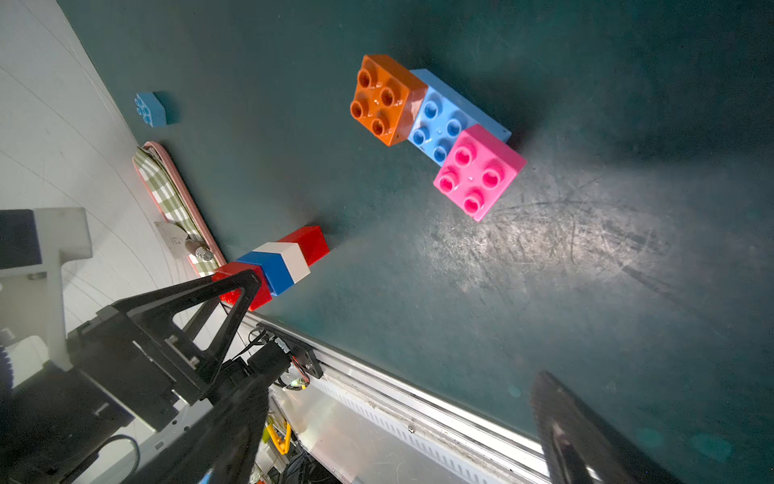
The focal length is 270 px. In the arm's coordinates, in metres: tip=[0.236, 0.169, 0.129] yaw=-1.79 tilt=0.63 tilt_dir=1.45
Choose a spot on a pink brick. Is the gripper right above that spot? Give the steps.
Pink brick: at (482, 165)
Spot straight below the gripper: (501, 241)
Error right in the image ≈ -0.008 m
Error up in the image ≈ 0.055 m
Image right, in the arm's axes = (cos(yaw), sin(yaw)) = (cos(-1.79), sin(-1.79)) = (-0.217, -0.976)
Image up, in the arm's axes = (-sin(yaw), cos(yaw)) = (0.976, -0.217)
Move = error right * image right + error up * image up = -0.008 * (-0.217, -0.976) + 0.055 * (0.976, -0.217) = (0.055, -0.004) m
Target = tip + move = (0.236, 0.169) + (0.055, -0.004) = (0.291, 0.165) m
Length of the move = sqrt(0.055^2 + (-0.004)^2) = 0.055 m
Lined up (within 0.02 m)? 0.055 >= 0.02, so no
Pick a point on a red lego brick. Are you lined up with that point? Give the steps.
Red lego brick: at (310, 239)
Spot straight below the gripper: (501, 241)
Error right in the image ≈ -0.183 m
Error up in the image ≈ -0.053 m
Image right, in the arm's axes = (cos(yaw), sin(yaw)) = (cos(-1.79), sin(-1.79)) = (-0.217, -0.976)
Image up, in the arm's axes = (-sin(yaw), cos(yaw)) = (0.976, -0.217)
Move = error right * image right + error up * image up = -0.183 * (-0.217, -0.976) + (-0.053) * (0.976, -0.217) = (-0.012, 0.190) m
Target = tip + move = (0.236, 0.169) + (-0.012, 0.190) = (0.224, 0.359) m
Length of the move = sqrt((-0.012)^2 + 0.190^2) = 0.190 m
Lined up (within 0.02 m)? 0.190 >= 0.02, so no
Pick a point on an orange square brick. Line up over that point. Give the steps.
Orange square brick: at (391, 91)
Spot straight below the gripper: (501, 241)
Error right in the image ≈ -0.058 m
Error up in the image ≈ 0.082 m
Image right, in the arm's axes = (cos(yaw), sin(yaw)) = (cos(-1.79), sin(-1.79)) = (-0.217, -0.976)
Image up, in the arm's axes = (-sin(yaw), cos(yaw)) = (0.976, -0.217)
Move = error right * image right + error up * image up = -0.058 * (-0.217, -0.976) + 0.082 * (0.976, -0.217) = (0.093, 0.039) m
Target = tip + move = (0.236, 0.169) + (0.093, 0.039) = (0.329, 0.208) m
Length of the move = sqrt(0.093^2 + 0.039^2) = 0.101 m
Lined up to begin with (within 0.02 m)? 0.101 >= 0.02, so no
